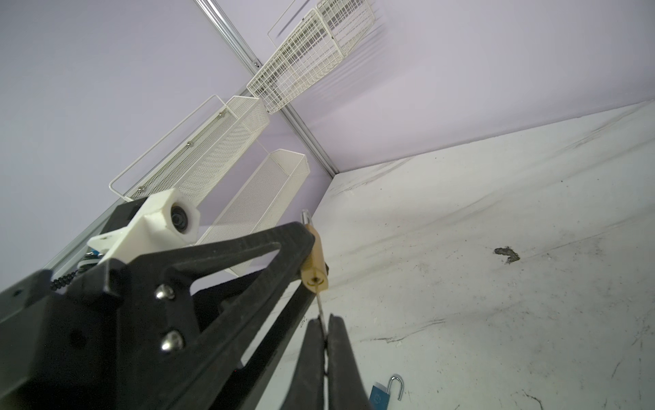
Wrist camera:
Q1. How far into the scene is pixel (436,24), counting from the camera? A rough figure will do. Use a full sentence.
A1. From the viewpoint of this photo, pixel (436,24) is 43 centimeters away.

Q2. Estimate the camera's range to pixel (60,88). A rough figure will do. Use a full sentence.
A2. Measured from the camera, pixel (60,88) is 43 centimeters away.

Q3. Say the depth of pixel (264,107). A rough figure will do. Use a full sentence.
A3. Measured from the camera, pixel (264,107) is 55 centimeters away.

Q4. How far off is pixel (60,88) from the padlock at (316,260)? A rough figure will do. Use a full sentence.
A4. Going straight from the padlock at (316,260) to pixel (60,88) covers 63 centimeters.

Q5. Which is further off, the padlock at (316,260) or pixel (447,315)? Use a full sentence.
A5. Of the padlock at (316,260) and pixel (447,315), the more remote from the camera is pixel (447,315).

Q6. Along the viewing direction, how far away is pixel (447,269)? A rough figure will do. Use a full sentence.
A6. The estimated depth of pixel (447,269) from the camera is 38 centimeters.

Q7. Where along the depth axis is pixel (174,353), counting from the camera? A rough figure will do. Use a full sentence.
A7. From the lens, pixel (174,353) is about 7 centimeters away.

